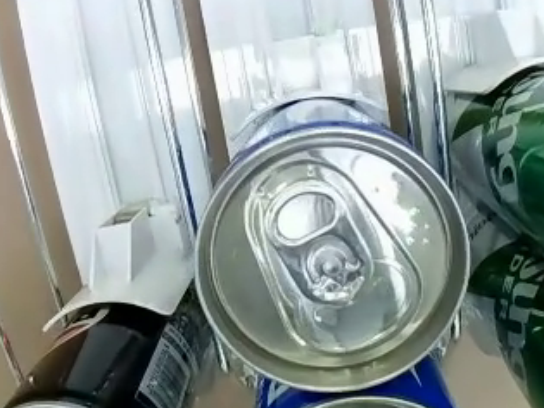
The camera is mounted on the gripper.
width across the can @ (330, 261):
5.0 cm
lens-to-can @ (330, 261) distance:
11.3 cm
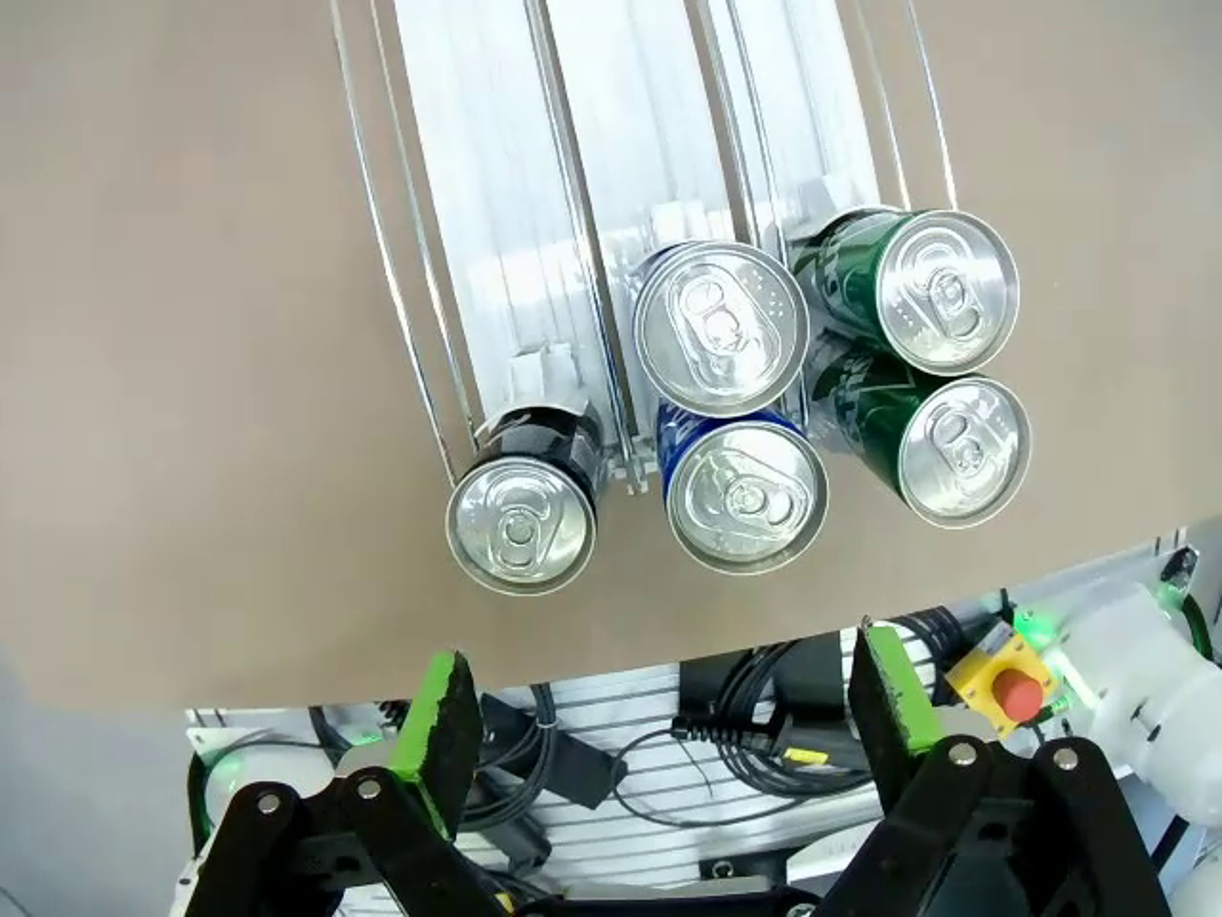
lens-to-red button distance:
45.6 cm
